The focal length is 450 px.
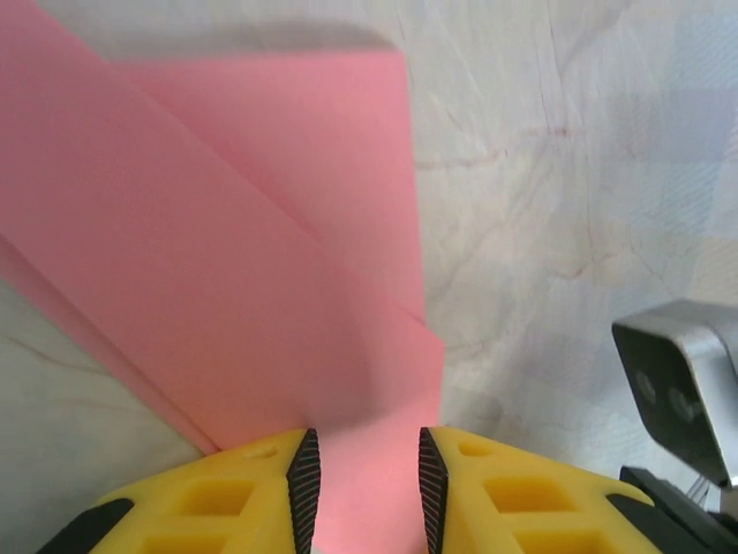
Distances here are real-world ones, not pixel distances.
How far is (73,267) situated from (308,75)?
47mm

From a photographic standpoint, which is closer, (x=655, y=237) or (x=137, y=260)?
(x=137, y=260)

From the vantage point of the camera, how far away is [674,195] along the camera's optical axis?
21.7cm

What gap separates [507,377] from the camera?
0.146 metres

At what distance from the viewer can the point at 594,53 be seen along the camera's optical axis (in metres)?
0.137

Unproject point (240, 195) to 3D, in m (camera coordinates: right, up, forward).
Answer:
(-0.020, 0.013, 0.072)

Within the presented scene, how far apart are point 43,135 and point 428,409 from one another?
100mm

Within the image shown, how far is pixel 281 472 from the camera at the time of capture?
71mm

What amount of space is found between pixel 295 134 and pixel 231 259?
2.4cm

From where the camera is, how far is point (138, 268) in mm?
65

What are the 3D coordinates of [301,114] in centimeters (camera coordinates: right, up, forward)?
(-1.0, 2.8, 7.6)

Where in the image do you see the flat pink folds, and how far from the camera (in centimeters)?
[232, 266], 7.4 centimeters

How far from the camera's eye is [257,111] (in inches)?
2.80

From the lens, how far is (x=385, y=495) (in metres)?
0.115

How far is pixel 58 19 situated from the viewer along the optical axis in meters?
0.053

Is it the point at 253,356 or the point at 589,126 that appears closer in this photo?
the point at 253,356

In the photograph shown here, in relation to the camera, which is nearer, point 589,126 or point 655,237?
point 589,126

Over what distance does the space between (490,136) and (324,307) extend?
2.40 inches
